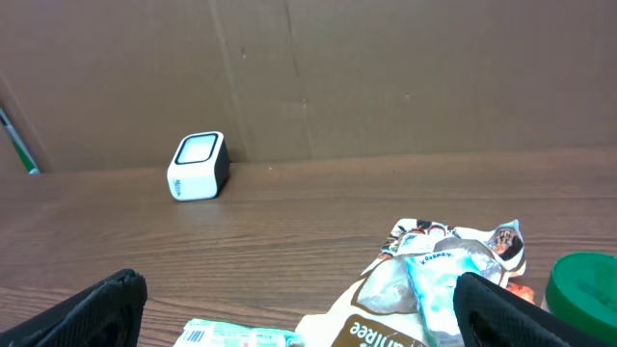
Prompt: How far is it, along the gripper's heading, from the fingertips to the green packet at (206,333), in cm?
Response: Something like 11.9 cm.

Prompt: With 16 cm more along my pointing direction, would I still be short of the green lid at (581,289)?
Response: No

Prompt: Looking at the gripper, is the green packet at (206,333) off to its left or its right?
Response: For the green packet at (206,333), it's left.

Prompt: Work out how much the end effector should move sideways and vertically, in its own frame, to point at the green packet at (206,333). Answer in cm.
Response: You'd move 8.8 cm left and 17.3 cm down.

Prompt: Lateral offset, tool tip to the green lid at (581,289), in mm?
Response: I'd say 173 mm right.

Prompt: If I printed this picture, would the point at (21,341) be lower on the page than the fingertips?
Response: Yes.

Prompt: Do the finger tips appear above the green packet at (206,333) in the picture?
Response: Yes.

